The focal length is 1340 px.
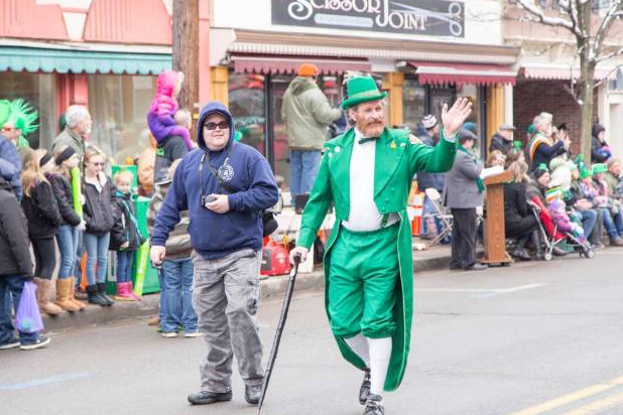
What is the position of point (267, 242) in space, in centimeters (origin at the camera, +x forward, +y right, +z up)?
(1512, -49, -39)

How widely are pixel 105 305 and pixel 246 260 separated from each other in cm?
472

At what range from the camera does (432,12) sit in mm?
24888

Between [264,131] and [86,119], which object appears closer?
[86,119]

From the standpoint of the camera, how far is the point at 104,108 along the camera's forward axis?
19512 millimetres

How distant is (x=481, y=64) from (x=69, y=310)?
14923mm

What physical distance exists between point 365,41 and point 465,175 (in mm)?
7025

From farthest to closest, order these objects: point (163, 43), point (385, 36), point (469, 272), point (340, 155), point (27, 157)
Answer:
1. point (385, 36)
2. point (163, 43)
3. point (469, 272)
4. point (27, 157)
5. point (340, 155)

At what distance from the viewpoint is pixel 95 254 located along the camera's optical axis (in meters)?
12.6

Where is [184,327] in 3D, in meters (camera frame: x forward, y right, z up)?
(11.28, -1.06, -1.01)

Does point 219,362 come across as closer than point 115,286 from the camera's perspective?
Yes

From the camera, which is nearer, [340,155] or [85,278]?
[340,155]

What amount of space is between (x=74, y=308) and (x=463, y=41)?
14883mm

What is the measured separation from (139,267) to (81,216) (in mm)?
1203

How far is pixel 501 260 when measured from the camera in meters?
16.8

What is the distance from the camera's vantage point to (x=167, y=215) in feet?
27.5

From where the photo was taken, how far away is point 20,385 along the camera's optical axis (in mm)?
9212

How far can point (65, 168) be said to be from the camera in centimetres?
1221

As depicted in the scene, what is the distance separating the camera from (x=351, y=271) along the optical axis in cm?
754

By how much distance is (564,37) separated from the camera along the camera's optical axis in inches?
1133

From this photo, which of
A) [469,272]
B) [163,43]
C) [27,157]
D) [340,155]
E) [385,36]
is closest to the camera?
[340,155]

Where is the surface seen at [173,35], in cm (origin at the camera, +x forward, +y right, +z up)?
(1436, -147, 184)

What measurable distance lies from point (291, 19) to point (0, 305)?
11826mm
